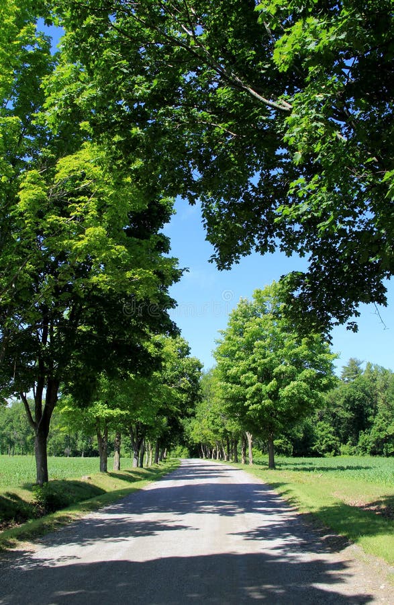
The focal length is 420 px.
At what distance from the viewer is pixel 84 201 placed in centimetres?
1138

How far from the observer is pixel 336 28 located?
4758 millimetres

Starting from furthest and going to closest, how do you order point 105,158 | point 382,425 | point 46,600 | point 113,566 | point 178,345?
point 382,425 > point 178,345 > point 105,158 > point 113,566 > point 46,600

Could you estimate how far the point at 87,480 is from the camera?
19.2 meters

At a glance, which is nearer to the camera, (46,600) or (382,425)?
(46,600)

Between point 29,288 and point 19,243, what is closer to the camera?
point 19,243

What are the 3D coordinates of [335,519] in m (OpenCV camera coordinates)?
(3.10, 4.85, 9.48)

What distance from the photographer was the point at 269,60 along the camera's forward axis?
741 cm

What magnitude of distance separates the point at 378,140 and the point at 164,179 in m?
4.07

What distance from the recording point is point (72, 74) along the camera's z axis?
28.7 feet

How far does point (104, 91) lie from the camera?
742 cm

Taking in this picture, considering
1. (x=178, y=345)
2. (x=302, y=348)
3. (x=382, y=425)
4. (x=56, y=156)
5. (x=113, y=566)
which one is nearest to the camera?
(x=113, y=566)

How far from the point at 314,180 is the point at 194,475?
2755cm

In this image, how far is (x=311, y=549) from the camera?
7.29 meters

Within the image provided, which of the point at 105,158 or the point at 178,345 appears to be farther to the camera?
the point at 178,345

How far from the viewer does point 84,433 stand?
24.6 meters

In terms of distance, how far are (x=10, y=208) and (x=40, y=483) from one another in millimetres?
9709

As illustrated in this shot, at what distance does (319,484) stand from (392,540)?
38.1 feet

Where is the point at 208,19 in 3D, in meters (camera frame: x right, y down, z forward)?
(0.20, -4.86, 7.29)

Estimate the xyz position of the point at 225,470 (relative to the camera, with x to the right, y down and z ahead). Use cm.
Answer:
(231, 1376, 3466)

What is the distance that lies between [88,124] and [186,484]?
62.3 ft

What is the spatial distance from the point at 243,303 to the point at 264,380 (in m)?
7.60

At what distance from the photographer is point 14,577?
621cm
